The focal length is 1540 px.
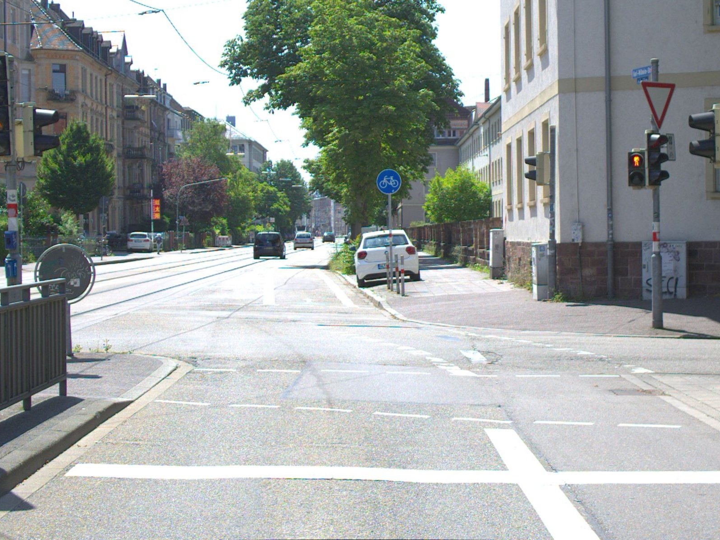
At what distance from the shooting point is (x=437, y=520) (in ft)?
27.8

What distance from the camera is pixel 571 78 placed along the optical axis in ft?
94.4

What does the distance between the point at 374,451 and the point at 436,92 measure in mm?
54955

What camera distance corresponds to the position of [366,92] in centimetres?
5736

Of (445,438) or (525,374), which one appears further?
(525,374)

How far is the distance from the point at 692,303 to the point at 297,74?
42075mm

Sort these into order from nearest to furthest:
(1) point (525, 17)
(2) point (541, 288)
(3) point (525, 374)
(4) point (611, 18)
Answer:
(3) point (525, 374), (4) point (611, 18), (2) point (541, 288), (1) point (525, 17)

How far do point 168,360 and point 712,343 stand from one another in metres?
8.19

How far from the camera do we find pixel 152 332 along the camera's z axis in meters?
22.8

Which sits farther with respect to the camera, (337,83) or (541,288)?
(337,83)

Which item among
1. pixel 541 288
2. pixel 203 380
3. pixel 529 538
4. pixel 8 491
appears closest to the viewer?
pixel 529 538

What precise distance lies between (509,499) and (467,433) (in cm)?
292

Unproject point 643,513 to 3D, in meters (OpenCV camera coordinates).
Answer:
(1.60, 1.36, 8.70)

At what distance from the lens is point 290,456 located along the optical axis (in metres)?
10.6

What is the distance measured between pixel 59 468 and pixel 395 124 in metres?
47.1

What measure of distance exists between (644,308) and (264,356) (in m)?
10.5

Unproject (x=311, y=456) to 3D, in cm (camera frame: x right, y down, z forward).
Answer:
(-34, 129, 1071)

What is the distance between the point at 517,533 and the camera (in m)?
8.09

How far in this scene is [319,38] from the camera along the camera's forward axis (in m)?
66.7

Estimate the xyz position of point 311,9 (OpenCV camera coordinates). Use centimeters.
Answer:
(-210, -1112, 6625)

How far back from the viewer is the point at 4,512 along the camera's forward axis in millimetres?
8369

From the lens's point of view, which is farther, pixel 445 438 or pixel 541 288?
pixel 541 288

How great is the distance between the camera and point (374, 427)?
1238cm
